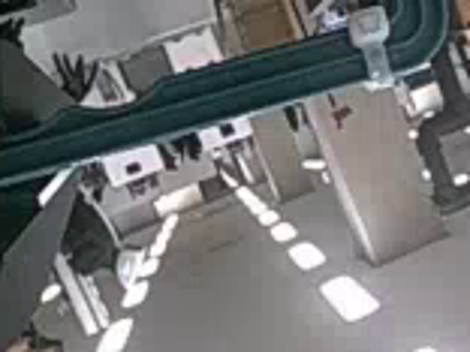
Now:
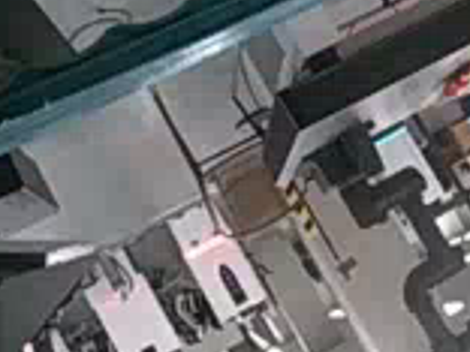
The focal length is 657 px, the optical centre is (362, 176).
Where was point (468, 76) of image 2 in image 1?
out of view
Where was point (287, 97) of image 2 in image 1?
out of view
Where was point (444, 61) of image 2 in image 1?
out of view
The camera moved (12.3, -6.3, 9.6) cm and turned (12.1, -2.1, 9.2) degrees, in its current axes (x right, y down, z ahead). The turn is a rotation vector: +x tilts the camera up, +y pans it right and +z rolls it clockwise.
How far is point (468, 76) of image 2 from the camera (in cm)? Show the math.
In image 1: out of view, so can't triangulate
Depth ~ 174.1 cm
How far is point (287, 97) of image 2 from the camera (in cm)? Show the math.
In image 1: out of view, so can't triangulate
Depth ~ 140.1 cm
